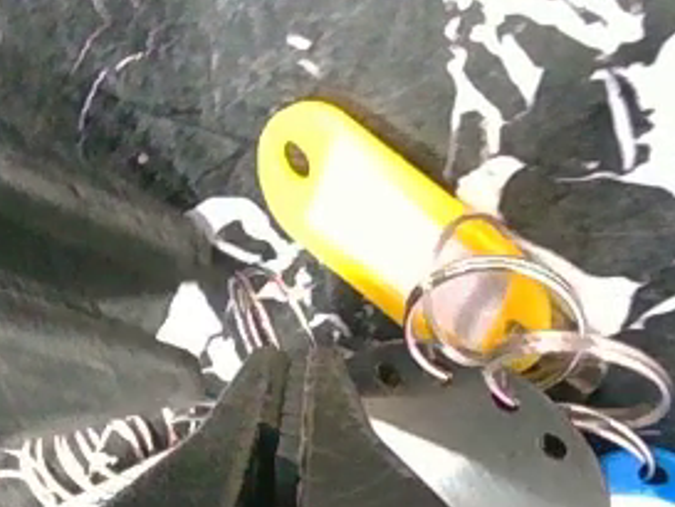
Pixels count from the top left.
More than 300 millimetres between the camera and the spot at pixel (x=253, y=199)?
no
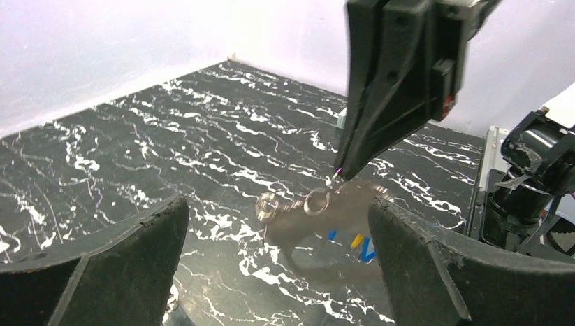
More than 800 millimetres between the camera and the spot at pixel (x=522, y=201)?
no
